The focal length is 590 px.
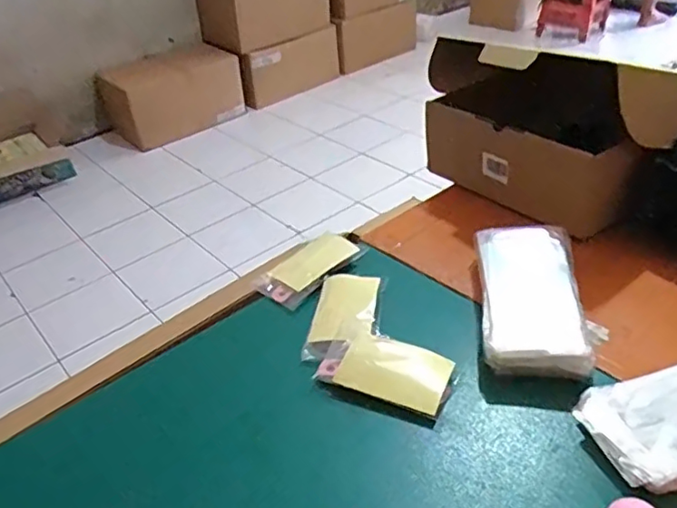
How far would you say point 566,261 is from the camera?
56.6 cm

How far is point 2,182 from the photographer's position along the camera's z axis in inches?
93.00

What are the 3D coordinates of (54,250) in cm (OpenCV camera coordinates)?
(-102.8, -1.2, 212.9)

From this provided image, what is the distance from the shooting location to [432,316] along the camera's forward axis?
1.886ft

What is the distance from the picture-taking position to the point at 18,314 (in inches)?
75.46

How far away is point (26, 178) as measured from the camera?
238.9 cm

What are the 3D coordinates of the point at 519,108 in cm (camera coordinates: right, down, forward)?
(20.2, -16.3, 65.7)

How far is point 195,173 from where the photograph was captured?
2457 mm

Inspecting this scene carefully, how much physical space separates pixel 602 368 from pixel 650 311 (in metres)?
0.105

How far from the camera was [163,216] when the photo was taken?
236.3 centimetres

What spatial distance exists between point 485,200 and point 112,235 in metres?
1.790

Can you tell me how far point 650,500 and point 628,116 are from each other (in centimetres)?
36.4

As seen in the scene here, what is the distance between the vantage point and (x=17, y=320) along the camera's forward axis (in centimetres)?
189.7

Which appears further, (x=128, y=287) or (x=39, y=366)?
(x=128, y=287)

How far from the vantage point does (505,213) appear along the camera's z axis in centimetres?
71.5

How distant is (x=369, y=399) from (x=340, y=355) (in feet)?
0.170

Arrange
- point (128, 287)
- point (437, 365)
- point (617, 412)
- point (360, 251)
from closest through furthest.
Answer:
point (617, 412), point (437, 365), point (360, 251), point (128, 287)

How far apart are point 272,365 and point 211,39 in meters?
2.448

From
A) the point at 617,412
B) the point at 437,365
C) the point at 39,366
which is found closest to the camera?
the point at 617,412

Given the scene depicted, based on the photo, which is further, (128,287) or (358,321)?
(128,287)

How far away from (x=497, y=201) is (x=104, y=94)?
2207 millimetres

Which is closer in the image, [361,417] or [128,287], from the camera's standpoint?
[361,417]

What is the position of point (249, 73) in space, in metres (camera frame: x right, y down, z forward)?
(-0.430, -0.866, 2.823)
